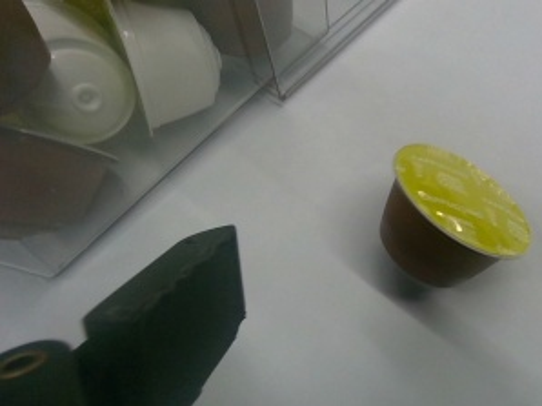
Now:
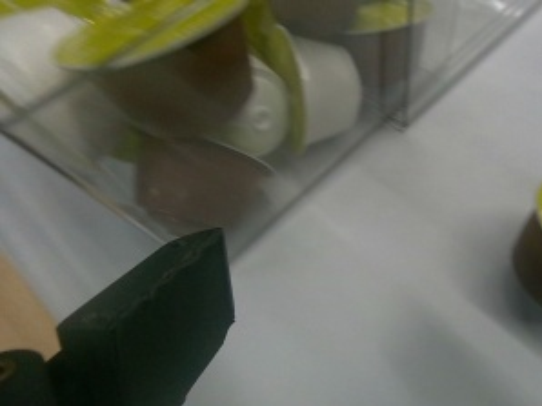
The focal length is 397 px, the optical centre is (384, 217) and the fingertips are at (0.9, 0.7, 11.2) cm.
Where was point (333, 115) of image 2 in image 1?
[183, 91]
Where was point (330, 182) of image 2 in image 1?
[196, 164]
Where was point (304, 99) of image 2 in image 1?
[134, 74]
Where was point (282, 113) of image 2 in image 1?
[120, 90]
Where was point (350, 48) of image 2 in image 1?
[197, 12]
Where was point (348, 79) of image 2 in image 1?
[193, 49]
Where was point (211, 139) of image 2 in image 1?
[14, 127]
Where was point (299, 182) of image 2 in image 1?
[161, 165]
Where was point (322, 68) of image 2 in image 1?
[157, 37]
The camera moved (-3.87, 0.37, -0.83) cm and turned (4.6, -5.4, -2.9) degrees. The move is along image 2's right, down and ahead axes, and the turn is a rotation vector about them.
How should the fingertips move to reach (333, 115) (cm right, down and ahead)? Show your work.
Match in image 1: (183, 91)
Lens distortion: small
Without the rotation = (183, 91) rotated by (-4.6, 5.4, 2.9) degrees = (237, 121)
Disparity in x = 237 − 333 = -96 px
Pixels from centre = 237 − 384 = -147 px
Depth = (focal length × move right − pixels from centre × move ahead) ÷ disparity = (397 × (-3.87) − (-147) × (-0.83)) ÷ (-96) = (-1536.39 − 122.01) ÷ (-96) = -1658.4 ÷ (-96) = 17.3 cm
Right of the camera = (x − centre x) × depth ÷ focal length = (333 − 384) × 17.3 ÷ 397 = -2.2 cm
Down from the camera = (y − centre y) × depth ÷ focal length = (115 − 217) × 17.3 ÷ 397 = -4.4 cm
Offset = (right, down, depth) − fingertips = (-2.2, -4.4, 17.3) − (0.9, 0.7, 11.2) = (-3.1, -5.1, 6.1) cm
Between the fingers? no
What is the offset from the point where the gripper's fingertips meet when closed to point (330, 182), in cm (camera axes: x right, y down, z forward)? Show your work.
Match in image 1: (196, 164)
Lens distortion: small
Without the rotation = (196, 164) rotated by (-4.6, 5.4, 2.9) degrees = (243, 190)
Disparity in x = 243 − 330 = -87 px
Pixels from centre = 243 − 384 = -141 px
Depth = (focal length × move right − pixels from centre × move ahead) ÷ disparity = (397 × (-3.87) − (-141) × (-0.83)) ÷ (-87) = (-1536.39 − 117.03) ÷ (-87) = -1653.42 ÷ (-87) = 19.0 cm
Right of the camera = (x − centre x) × depth ÷ focal length = (330 − 384) × 19.0 ÷ 397 = -2.6 cm
Down from the camera = (y − centre y) × depth ÷ focal length = (182 − 217) × 19.0 ÷ 397 = -1.7 cm
Offset = (right, down, depth) − fingertips = (-2.6, -1.7, 19.0) − (0.9, 0.7, 11.2) = (-3.5, -2.4, 7.8) cm
Between the fingers? no
